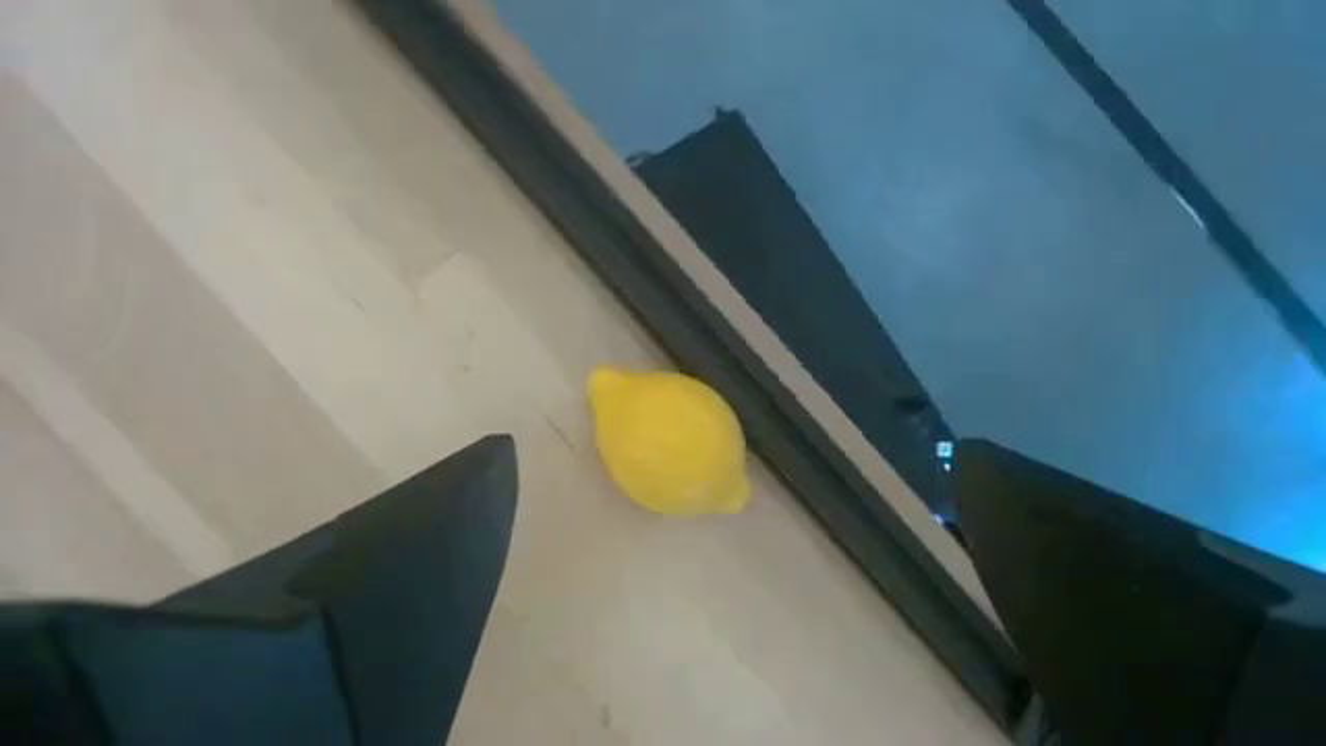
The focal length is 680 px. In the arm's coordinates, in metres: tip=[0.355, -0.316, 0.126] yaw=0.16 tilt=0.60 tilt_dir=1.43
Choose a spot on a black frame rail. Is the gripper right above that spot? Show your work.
Black frame rail: pixel (684, 340)
Where the gripper would land: (630, 499)
Error right in the image: about 0.016 m
Error up in the image: about 0.050 m
Image right, in the arm's axes = (cos(yaw), sin(yaw)) = (cos(0.16), sin(0.16)) = (0.987, 0.159)
Image up, in the arm's axes = (-sin(yaw), cos(yaw)) = (-0.159, 0.987)
Move = error right * image right + error up * image up = 0.016 * (0.987, 0.159) + 0.050 * (-0.159, 0.987) = (0.008, 0.052) m
Goal = tip + move = (0.355, -0.316) + (0.008, 0.052) = (0.363, -0.264) m
Distance to move = sqrt(0.008^2 + 0.052^2) = 0.053 m
Lined up (within 0.02 m)? 0.053 >= 0.02, so no
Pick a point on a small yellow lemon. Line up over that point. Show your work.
Small yellow lemon: pixel (668, 440)
Where the gripper would land: (630, 499)
Error right in the image: about 0.008 m
Error up in the image: about 0.016 m
Image right, in the arm's axes = (cos(yaw), sin(yaw)) = (cos(0.16), sin(0.16)) = (0.987, 0.159)
Image up, in the arm's axes = (-sin(yaw), cos(yaw)) = (-0.159, 0.987)
Move = error right * image right + error up * image up = 0.008 * (0.987, 0.159) + 0.016 * (-0.159, 0.987) = (0.005, 0.017) m
Goal = tip + move = (0.355, -0.316) + (0.005, 0.017) = (0.360, -0.299) m
Distance to move = sqrt(0.005^2 + 0.017^2) = 0.018 m
Lined up before the move (within 0.02 m)? 0.018 < 0.02, so yes
